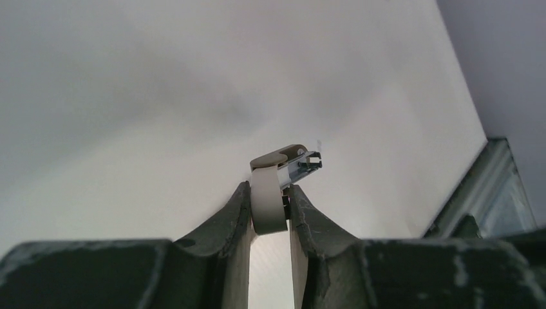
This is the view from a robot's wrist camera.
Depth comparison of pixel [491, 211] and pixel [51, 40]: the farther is pixel [491, 211].
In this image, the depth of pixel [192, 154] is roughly 24.6 centimetres.
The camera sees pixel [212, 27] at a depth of 25.9 centimetres.
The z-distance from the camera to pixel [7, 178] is 18.4 centimetres.
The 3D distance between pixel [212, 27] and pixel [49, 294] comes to 26.8 centimetres.
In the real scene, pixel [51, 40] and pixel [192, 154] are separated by 13.0 centimetres, point to point.
